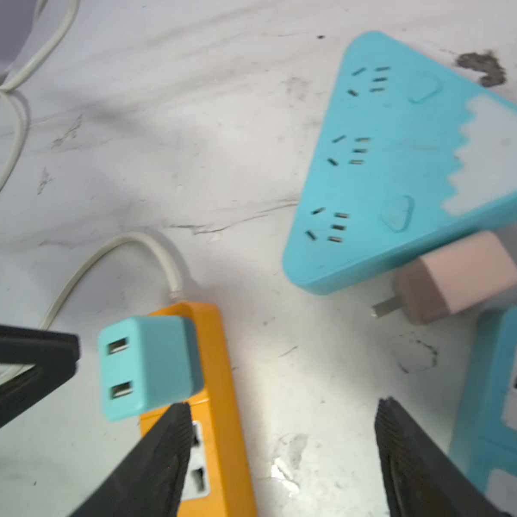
In the displayed image, does the teal plug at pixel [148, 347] lie down or up relative to the orange socket strip? Format: JSON -> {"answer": "up"}
in the frame, does the teal plug sit left or right of the orange socket strip? Format: JSON -> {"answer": "left"}
Is 2.5 centimetres of forward travel enough to carry the fingertips beyond the point where they line up with the teal plug? Format: JSON -> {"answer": false}
